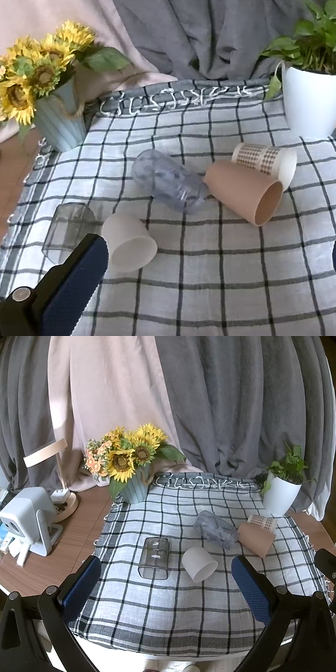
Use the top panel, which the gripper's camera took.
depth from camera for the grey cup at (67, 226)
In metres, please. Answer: About 0.442 metres.
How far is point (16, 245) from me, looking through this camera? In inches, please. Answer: Maybe 17.7 inches.
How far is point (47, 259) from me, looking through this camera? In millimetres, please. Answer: It's 417 millimetres away.
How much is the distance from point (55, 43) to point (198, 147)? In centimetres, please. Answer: Straight line: 36.4 centimetres.
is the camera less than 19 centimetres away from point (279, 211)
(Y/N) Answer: N.
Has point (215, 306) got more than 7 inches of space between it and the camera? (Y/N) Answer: Y.
